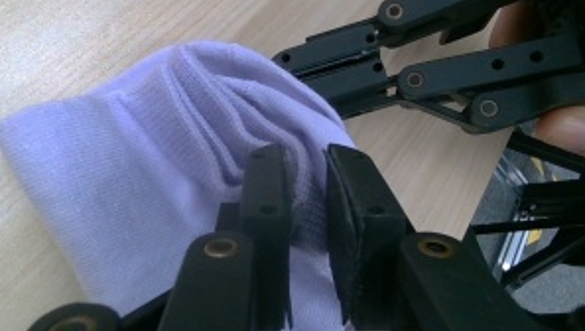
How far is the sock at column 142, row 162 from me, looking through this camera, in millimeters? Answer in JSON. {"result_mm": 95}
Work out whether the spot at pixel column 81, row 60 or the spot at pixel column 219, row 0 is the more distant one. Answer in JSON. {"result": "spot at pixel column 219, row 0"}
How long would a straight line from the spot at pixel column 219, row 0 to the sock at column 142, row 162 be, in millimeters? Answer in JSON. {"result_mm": 83}
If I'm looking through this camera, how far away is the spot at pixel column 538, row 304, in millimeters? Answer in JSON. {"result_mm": 1364}
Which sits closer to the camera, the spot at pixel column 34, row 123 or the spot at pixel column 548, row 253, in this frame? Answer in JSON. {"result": "spot at pixel column 34, row 123"}
